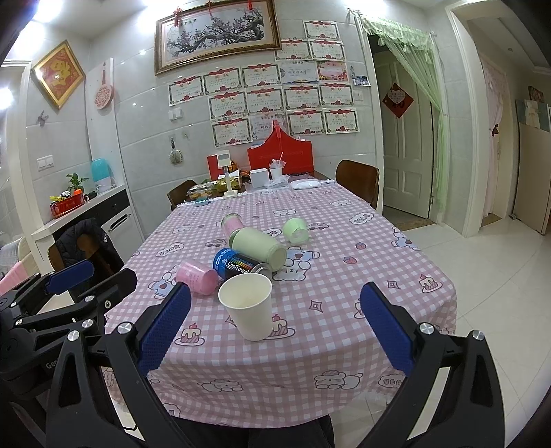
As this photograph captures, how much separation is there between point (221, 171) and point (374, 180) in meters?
0.942

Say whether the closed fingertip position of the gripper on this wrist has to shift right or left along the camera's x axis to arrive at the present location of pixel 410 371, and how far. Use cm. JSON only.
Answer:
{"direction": "right", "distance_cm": 5.0}

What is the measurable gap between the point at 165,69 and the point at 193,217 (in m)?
1.277

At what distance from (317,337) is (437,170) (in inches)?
90.13

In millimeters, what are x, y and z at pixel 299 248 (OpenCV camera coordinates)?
(59, 60, 518)

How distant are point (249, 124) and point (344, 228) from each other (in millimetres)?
1150

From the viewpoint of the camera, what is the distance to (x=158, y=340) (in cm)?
7.1

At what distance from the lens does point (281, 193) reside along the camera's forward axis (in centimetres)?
97.0

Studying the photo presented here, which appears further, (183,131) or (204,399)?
(183,131)

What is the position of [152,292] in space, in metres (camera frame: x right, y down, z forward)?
(-0.279, 0.155, 0.410)

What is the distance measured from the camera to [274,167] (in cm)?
114.4

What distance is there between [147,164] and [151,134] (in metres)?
0.240

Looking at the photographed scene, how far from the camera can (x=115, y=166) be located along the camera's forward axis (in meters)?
1.353

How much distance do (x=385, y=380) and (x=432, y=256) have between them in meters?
1.678

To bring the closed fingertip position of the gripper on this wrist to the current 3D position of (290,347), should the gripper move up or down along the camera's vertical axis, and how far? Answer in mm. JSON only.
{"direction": "down", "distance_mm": 140}

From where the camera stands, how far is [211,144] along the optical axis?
1.420m

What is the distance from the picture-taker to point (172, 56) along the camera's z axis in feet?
3.575

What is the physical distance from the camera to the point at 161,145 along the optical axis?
4.512ft

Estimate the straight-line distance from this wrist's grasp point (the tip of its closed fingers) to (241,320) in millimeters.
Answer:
165

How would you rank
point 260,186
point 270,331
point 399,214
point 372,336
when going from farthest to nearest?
point 399,214 > point 260,186 > point 270,331 > point 372,336

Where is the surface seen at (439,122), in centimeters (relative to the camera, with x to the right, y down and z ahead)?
(164.0, -101.8, 146.1)

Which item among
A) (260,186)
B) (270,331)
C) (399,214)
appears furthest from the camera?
(399,214)

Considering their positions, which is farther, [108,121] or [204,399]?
[108,121]

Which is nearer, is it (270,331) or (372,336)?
(372,336)

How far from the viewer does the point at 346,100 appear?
1.360m

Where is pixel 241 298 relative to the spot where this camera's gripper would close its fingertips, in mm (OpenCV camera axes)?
(-51, 76, 175)

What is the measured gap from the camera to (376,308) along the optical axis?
0.305 ft
